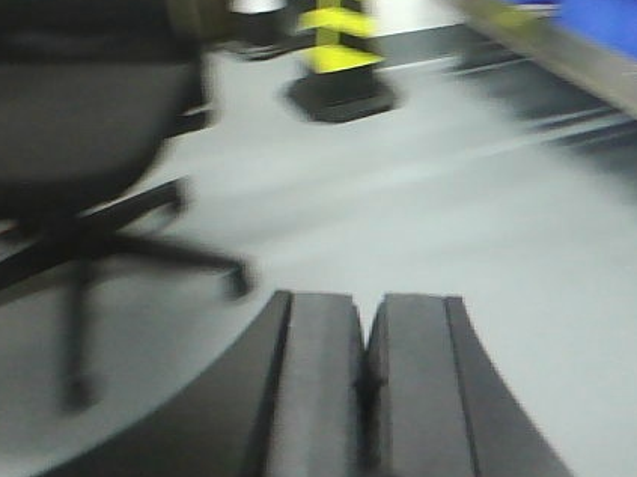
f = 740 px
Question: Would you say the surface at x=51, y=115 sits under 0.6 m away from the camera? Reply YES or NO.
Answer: NO

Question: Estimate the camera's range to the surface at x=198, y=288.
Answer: 1.6 m

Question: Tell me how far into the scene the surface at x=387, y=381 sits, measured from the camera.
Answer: 0.1 m

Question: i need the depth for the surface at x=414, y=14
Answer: 2.8 m

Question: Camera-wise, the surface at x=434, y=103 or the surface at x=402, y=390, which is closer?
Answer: the surface at x=402, y=390

